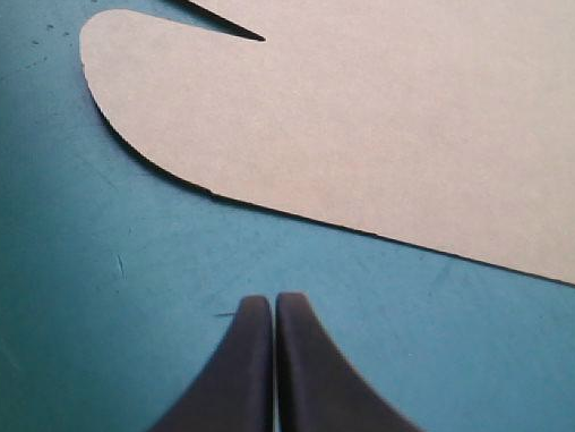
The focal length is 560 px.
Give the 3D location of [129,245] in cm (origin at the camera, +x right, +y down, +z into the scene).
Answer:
(-7.0, 1.3, 24.9)

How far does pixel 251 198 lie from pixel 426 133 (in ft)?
0.325

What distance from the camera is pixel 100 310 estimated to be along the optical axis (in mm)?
235

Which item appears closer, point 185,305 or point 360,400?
point 360,400

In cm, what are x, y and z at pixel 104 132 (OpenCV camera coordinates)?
(-9.0, -4.1, 27.2)

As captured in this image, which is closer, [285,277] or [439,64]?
[285,277]

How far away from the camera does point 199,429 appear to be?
7.2 cm

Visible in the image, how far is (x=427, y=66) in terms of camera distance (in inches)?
12.28

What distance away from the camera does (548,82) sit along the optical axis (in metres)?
0.316

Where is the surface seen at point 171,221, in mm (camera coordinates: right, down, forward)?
(-53, 3, 256)

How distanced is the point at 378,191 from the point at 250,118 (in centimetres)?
7.4

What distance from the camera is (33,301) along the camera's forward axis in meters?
0.234

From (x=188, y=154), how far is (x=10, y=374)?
0.121 metres

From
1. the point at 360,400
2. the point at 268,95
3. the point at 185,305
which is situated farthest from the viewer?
the point at 268,95

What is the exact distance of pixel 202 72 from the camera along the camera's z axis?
29.4 cm

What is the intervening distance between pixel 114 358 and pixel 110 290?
0.029 metres

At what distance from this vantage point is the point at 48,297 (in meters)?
0.235

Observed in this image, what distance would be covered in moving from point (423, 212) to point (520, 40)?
13.4 cm

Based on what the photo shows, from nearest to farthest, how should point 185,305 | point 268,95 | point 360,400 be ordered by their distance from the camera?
point 360,400 < point 185,305 < point 268,95

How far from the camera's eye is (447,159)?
0.939 feet

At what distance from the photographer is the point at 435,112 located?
0.298 meters

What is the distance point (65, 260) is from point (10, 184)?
47 millimetres

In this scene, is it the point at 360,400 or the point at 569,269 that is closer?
the point at 360,400
